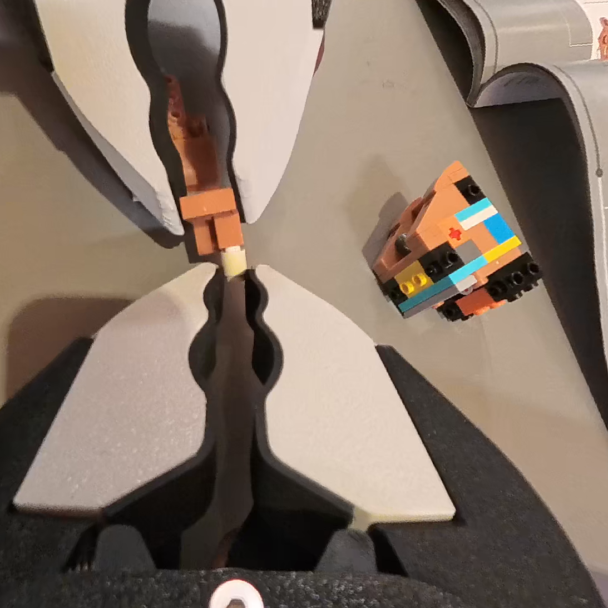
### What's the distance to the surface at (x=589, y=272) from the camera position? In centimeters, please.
21.5

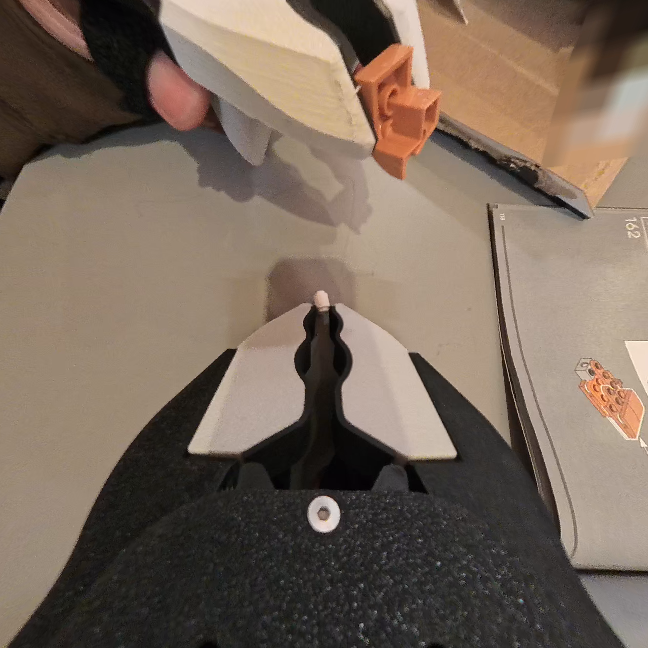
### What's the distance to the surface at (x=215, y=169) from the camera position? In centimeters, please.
16.8

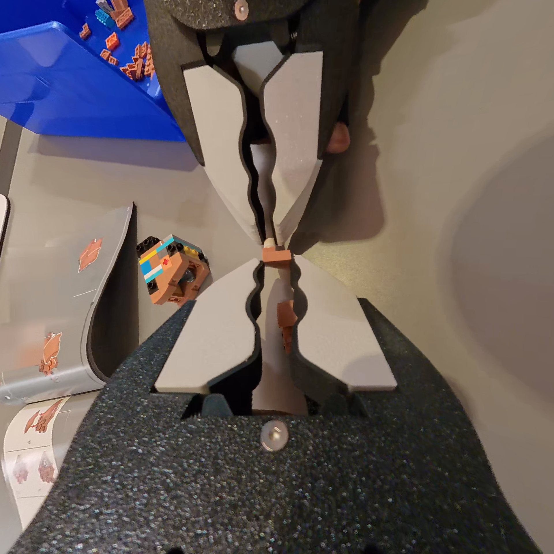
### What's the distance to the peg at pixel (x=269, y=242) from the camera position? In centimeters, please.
14.9

